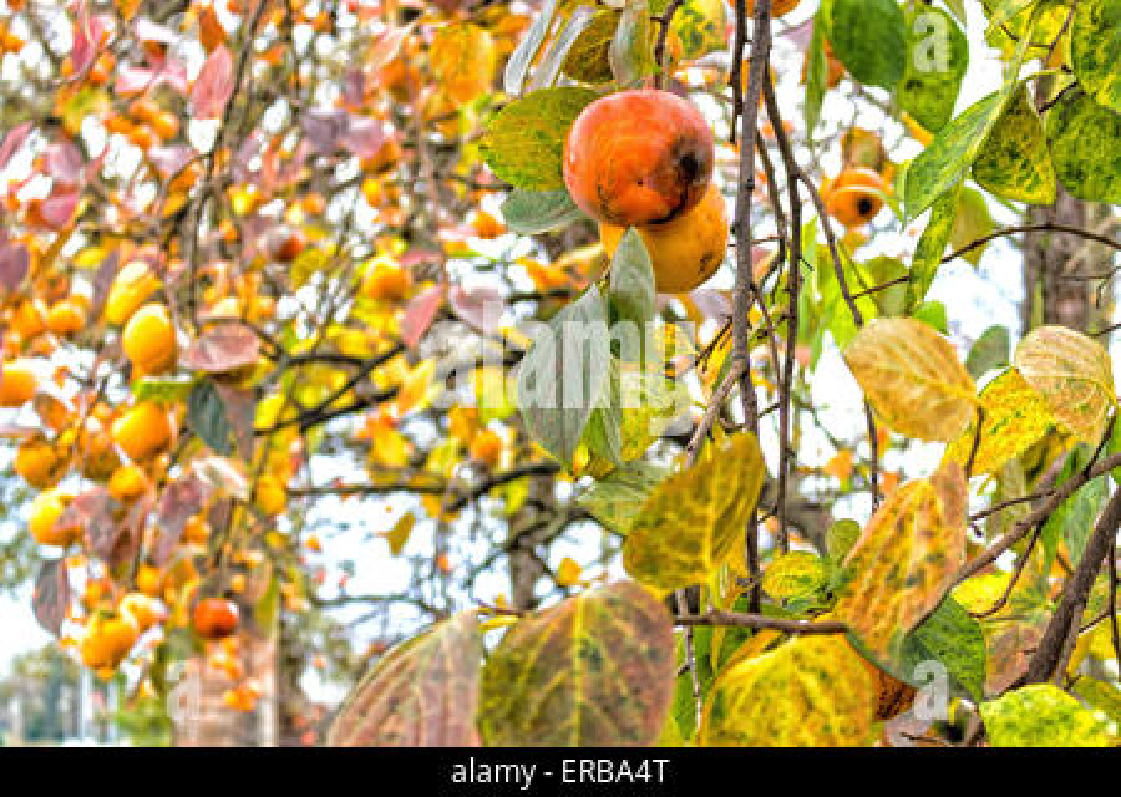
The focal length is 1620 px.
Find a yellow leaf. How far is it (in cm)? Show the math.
Location: (905, 561)
Opposite edges: (863, 641), (955, 464)
Size in pixels = sqrt((955 - 863)^2 + (641 - 464)^2) = 199 px
Real size: about 7.5 cm
Depth = focal length * real size / size in pixels = 1620 * 7.5 / 199 = 61.1 cm
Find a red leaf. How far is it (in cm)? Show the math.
Location: (222, 349)
Opposite edges: (183, 359), (260, 342)
Size in pixels = sqrt((260 - 183)^2 + (359 - 342)^2) = 79 px
Real size: about 7.7 cm
Depth = focal length * real size / size in pixels = 1620 * 7.7 / 79 = 157.9 cm
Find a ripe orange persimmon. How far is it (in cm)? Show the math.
Location: (638, 158)
Opposite edges: (564, 170), (713, 143)
Size in pixels = sqrt((713 - 564)^2 + (170 - 143)^2) = 151 px
Real size: about 7.1 cm
Depth = focal length * real size / size in pixels = 1620 * 7.1 / 151 = 76.2 cm
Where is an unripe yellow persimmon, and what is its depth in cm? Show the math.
Location: (681, 245)
Opposite edges: (609, 255), (726, 230)
Size in pixels = sqrt((726 - 609)^2 + (255 - 230)^2) = 120 px
Real size: about 6.0 cm
Depth = focal length * real size / size in pixels = 1620 * 6.0 / 120 = 81.0 cm
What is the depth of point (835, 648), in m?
0.604
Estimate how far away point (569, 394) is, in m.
0.676
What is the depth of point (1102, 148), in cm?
84.1
